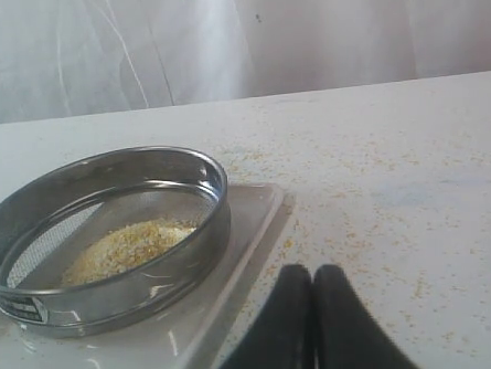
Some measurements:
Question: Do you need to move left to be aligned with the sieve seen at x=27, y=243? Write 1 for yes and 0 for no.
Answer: 1

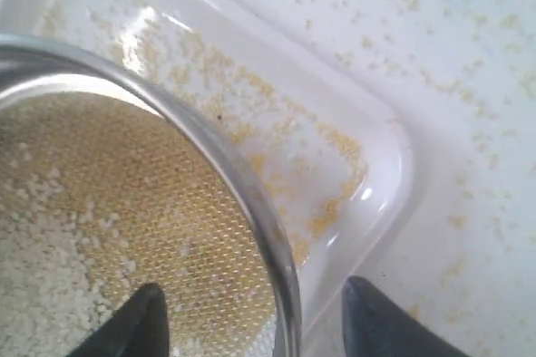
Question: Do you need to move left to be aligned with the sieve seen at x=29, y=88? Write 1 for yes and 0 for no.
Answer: 1

